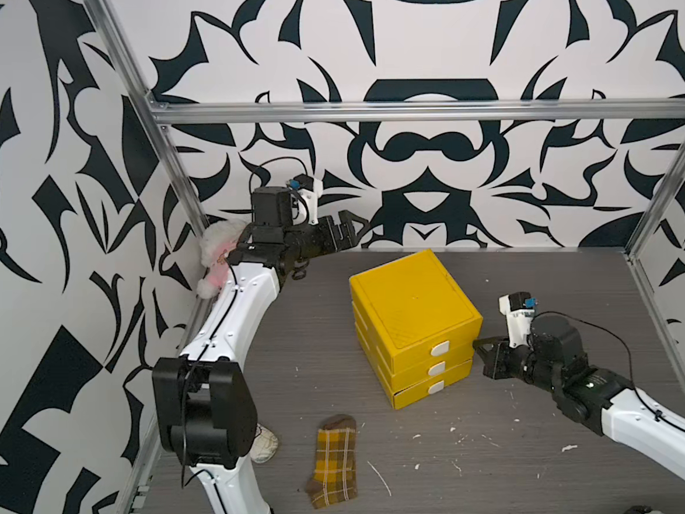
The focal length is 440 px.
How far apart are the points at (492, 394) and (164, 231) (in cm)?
84.1
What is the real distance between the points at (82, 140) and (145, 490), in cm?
65.1
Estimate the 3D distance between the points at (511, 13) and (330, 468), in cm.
91.8
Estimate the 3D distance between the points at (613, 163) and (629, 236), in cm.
27.0
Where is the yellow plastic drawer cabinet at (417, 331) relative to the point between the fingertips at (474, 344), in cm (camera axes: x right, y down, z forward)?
-10.8, -2.6, -2.8
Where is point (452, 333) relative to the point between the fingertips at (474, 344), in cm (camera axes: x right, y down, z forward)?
-4.5, -2.3, -3.0
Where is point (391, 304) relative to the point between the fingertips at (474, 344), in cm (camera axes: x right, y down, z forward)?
-15.6, -7.4, 0.8
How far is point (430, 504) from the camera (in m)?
0.824
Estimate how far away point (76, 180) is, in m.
0.755
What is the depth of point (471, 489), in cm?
83.9
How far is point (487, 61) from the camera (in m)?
0.884
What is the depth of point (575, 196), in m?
1.152
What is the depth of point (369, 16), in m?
0.818
